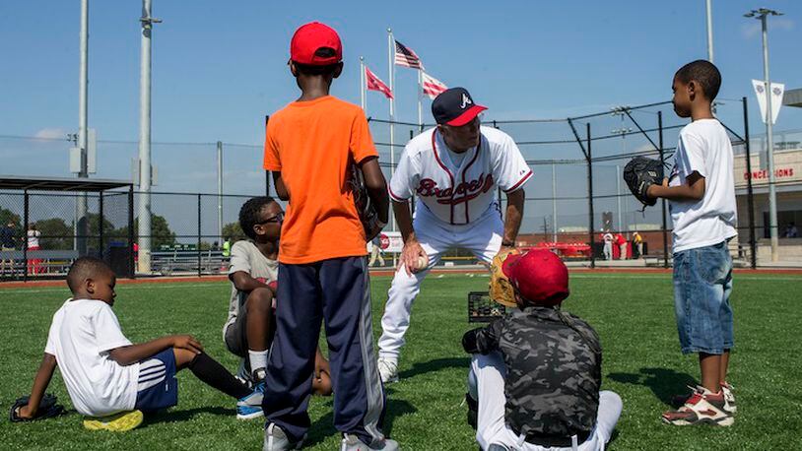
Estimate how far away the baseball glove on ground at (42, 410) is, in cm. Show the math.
Opposite edges: (8, 414), (64, 407)
Actual span ≈ 33.2 cm
Span in pixels = √((64 − 8)² + (414 − 407)²) = 56 px
Focal length ≈ 720 px
Distance from the camera = focal length × actual span / span in pixels = 720 × 33.2 / 56 = 426.9 cm
